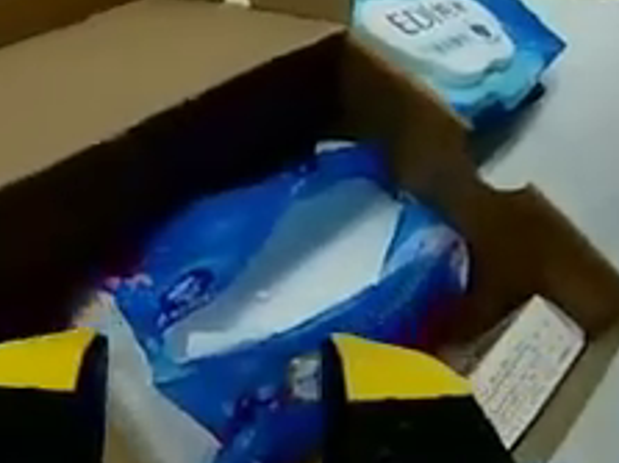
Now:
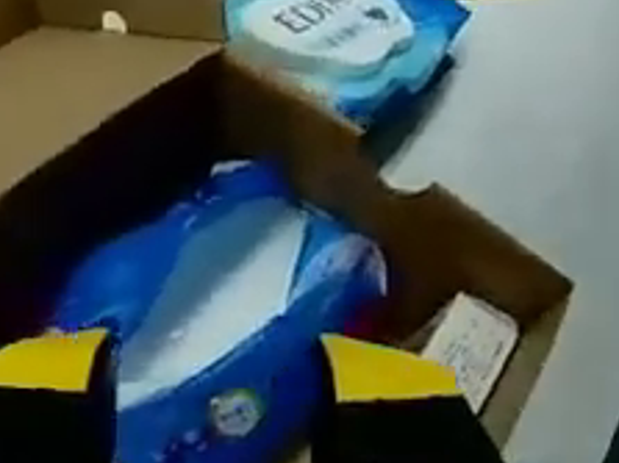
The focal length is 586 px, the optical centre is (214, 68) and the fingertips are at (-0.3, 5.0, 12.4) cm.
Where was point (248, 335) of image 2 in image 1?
[338, 301]
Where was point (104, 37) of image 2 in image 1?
[225, 8]
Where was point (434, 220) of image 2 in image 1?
[525, 219]
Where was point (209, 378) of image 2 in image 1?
[295, 337]
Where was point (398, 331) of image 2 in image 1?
[472, 325]
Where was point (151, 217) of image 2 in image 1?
[255, 179]
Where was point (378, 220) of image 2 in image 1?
[470, 214]
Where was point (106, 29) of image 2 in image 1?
[228, 1]
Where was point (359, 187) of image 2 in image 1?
[454, 182]
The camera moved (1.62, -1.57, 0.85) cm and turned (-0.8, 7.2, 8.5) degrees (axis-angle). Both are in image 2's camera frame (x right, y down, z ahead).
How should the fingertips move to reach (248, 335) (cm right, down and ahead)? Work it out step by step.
Match in image 1: (338, 301)
Lens distortion: large, but it mostly cancels out here
Without the rotation = (338, 301) rotated by (0.8, -7.2, -8.5) degrees = (294, 272)
Parallax in y = 272 - 335 = -63 px
Pixels from centre = 272 - 68 = 204 px
Depth = (focal length · move down - pixels from centre · move ahead) / parallax = (586 · (-1.57) - 204 · 0.85) / (-63) = (-920.02 - 173.4) / (-63) = -1093.42 / (-63) = 17.4 cm
Right of the camera ≈ 1.1 cm
Down from the camera ≈ 8.5 cm
From the fingertips = (right, down, depth) - fingertips = (1.1, 8.5, 17.4) - (-0.3, 5.0, 12.4) = (1.4, 3.5, 5.0) cm
Would the fingertips close on that exact spot? no
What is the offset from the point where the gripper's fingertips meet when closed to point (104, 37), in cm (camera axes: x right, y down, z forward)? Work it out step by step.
Match in image 1: (225, 8)
Lens distortion: small
Without the rotation = (225, 8) rotated by (0.8, -7.2, -8.5) degrees = (142, 4)
Parallax in x = 142 - 104 = 38 px
Pixels from centre = 142 - 214 = -72 px
Depth = (focal length · move right - pixels from centre · move ahead) / parallax = (586 · 1.62 - (-72) · 0.85) / 38 = (949.32 - (-61.2)) / 38 = 1010.52 / 38 = 26.6 cm
Right of the camera = (x - centre x) · depth / focal length = (104 - 214) · 26.6 / 586 = -5.0 cm
Down from the camera = (y - centre y) · depth / focal length = (37 - 68) · 26.6 / 586 = -1.4 cm
From the fingertips = (right, down, depth) - fingertips = (-5.0, -1.4, 26.6) - (-0.3, 5.0, 12.4) = (-4.7, -6.4, 14.2) cm
Would the fingertips close on that exact spot? no
